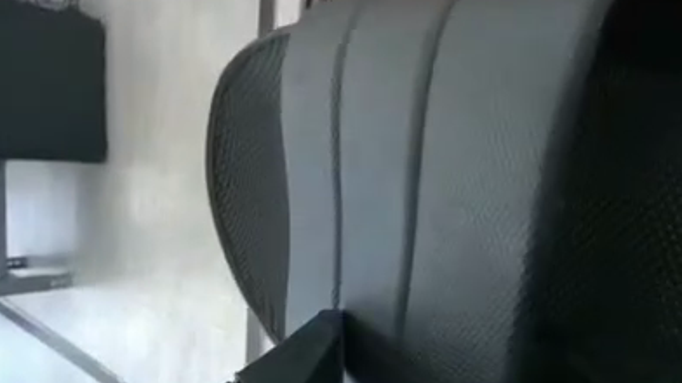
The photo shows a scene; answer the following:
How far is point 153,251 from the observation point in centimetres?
232.6

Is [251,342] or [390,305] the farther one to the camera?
[251,342]

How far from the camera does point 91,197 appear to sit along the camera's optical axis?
265.7 cm

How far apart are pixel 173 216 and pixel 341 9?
7.276 ft

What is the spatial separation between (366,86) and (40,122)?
2578mm

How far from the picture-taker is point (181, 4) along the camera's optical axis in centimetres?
216.9

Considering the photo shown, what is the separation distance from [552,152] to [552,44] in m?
0.014

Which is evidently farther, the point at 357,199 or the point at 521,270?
the point at 357,199

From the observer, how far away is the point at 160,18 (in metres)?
2.261

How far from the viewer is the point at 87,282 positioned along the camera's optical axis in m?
2.714

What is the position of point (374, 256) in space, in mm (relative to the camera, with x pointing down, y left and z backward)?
(11, -6, -98)

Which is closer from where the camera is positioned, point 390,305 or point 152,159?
point 390,305

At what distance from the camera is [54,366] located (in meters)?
2.957

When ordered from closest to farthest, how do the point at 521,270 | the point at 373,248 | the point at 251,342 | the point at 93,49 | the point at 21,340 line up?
1. the point at 521,270
2. the point at 373,248
3. the point at 251,342
4. the point at 93,49
5. the point at 21,340

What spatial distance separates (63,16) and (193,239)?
3.569 ft

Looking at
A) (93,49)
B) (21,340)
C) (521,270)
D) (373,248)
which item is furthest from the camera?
(21,340)

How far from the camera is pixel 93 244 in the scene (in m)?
2.674

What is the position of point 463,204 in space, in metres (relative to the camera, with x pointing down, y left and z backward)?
(0.002, -0.018, -0.083)

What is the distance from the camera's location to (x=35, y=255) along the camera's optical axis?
3.084m

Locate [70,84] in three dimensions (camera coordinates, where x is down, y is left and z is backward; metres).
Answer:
(-0.435, 1.111, -2.436)

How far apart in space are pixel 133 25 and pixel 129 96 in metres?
0.285

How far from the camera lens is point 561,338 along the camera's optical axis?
89mm

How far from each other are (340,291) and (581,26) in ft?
0.207
